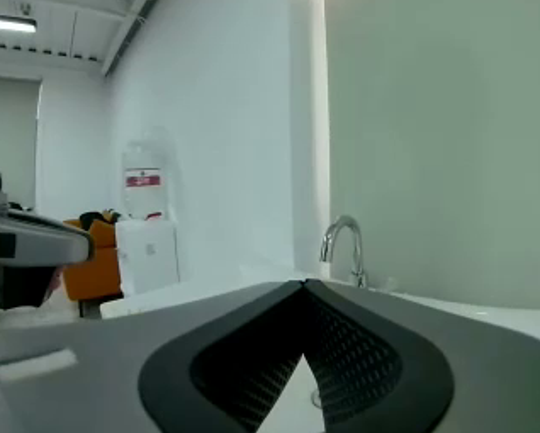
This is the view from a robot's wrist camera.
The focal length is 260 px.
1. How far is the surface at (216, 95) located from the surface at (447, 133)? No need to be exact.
Roughly 92cm.
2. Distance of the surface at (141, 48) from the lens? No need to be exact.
The surface at (141, 48) sits about 202cm away.
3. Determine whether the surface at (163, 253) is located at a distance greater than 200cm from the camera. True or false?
False.
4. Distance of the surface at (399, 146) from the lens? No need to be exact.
Approximately 64cm.
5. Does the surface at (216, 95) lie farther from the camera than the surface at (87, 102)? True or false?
False.
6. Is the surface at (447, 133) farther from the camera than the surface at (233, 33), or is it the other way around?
That would be the surface at (233, 33).
